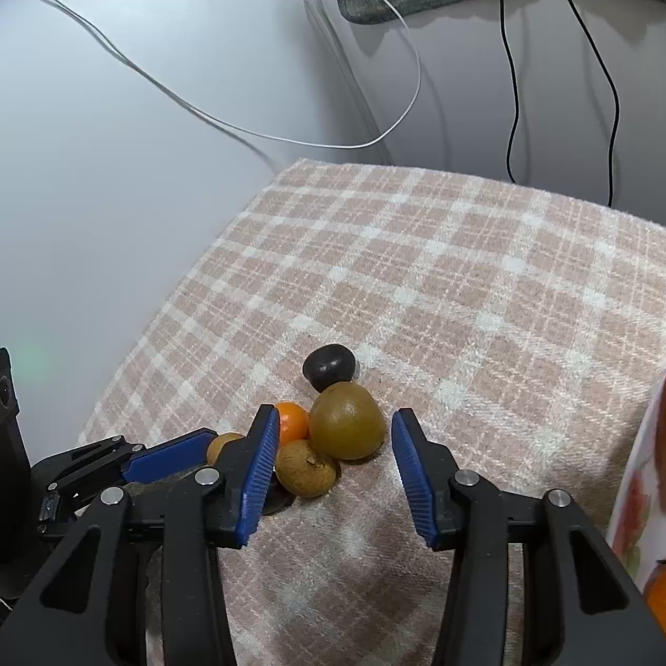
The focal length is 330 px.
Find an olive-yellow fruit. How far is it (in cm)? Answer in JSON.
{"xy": [345, 420], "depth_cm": 12.5}
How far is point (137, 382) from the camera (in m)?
0.235
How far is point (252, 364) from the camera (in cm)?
19.3
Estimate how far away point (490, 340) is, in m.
0.138
